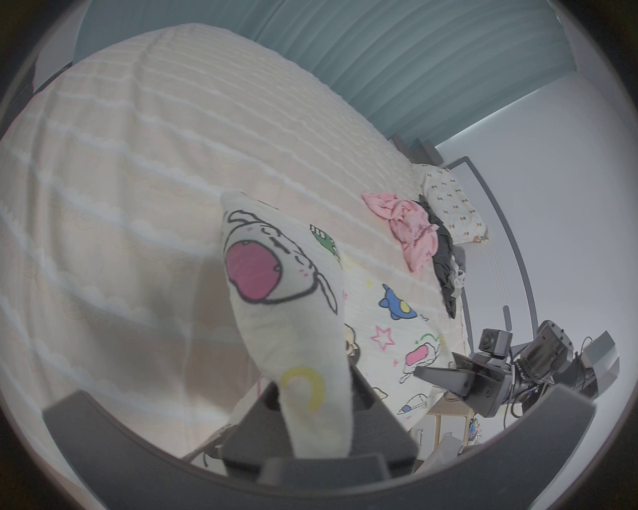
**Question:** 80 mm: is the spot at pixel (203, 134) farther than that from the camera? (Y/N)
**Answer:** Y

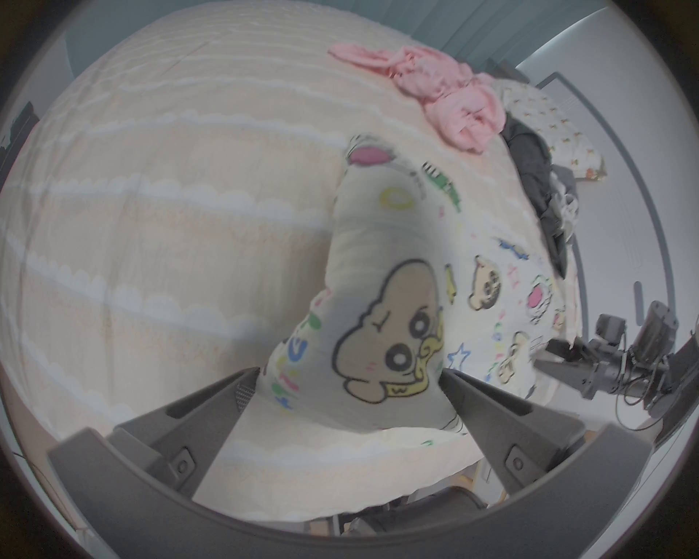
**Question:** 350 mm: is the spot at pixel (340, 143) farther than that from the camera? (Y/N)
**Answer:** N

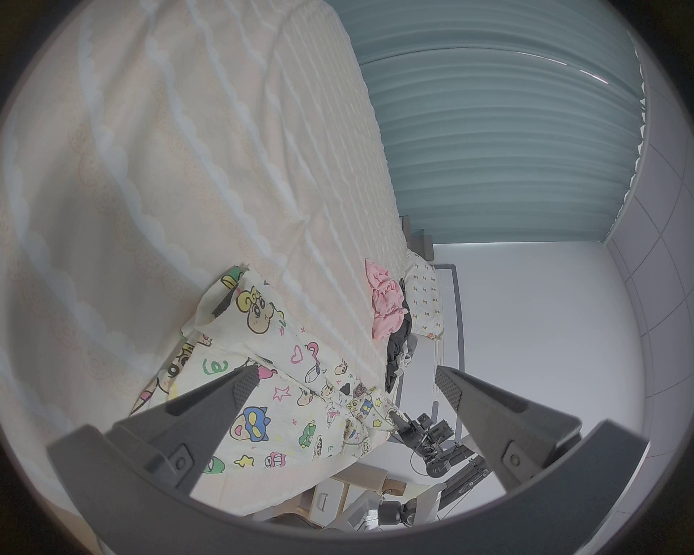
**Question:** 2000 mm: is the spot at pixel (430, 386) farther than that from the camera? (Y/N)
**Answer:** N

